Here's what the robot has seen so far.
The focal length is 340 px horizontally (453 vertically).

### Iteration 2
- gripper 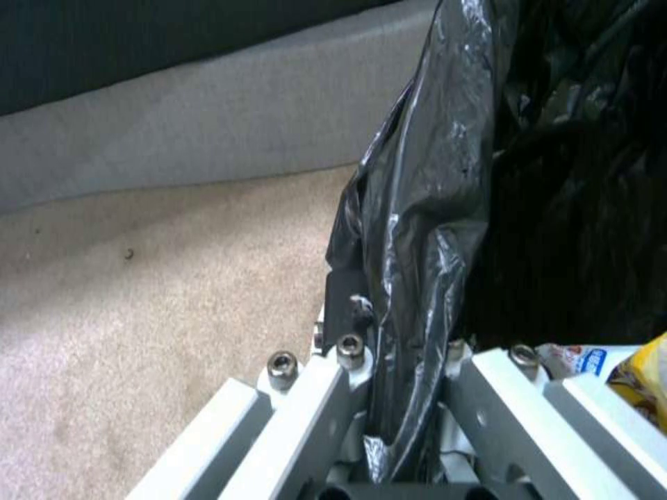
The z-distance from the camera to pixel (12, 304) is 0.490 m.

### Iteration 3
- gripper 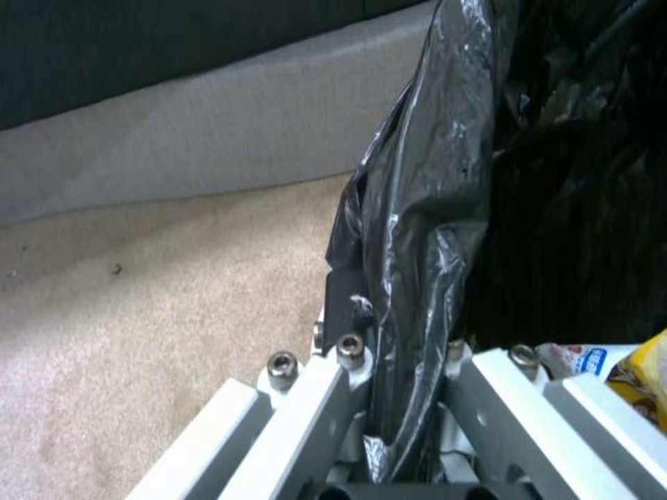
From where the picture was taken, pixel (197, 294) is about 0.458 m away.
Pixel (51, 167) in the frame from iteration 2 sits 0.535 m from the camera.
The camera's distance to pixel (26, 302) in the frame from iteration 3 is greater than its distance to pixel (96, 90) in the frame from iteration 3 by 0.090 m.
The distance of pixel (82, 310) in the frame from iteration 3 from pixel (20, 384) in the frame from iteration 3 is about 0.093 m.
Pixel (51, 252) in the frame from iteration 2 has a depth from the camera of 0.534 m.
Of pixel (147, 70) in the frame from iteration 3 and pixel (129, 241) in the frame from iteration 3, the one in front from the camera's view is pixel (147, 70) in the frame from iteration 3.
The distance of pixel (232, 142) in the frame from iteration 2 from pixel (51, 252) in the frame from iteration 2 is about 0.328 m.
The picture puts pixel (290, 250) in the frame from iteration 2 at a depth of 0.467 m.
